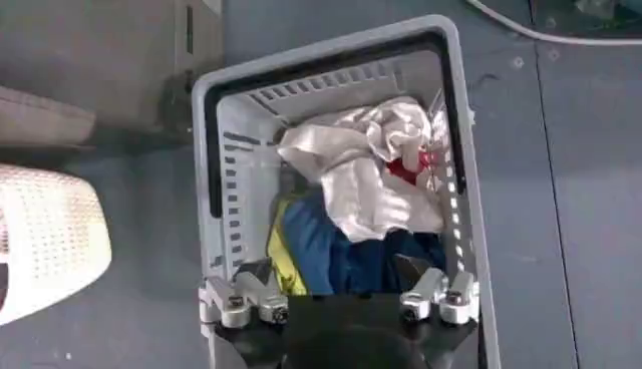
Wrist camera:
Operator: How far back from the lens is pixel x=410, y=27 (centimeters)?
Robot: 35.8
Operator: closest to cam between pixel x=494, y=253 and pixel x=453, y=40?
Robot: pixel x=453, y=40
Operator: From where this photo was taken, how far away is pixel x=502, y=323 (centimeters)?
Robot: 50.0
Operator: What's the depth of pixel x=488, y=193 in this frame (centimeters)?
Robot: 51.3
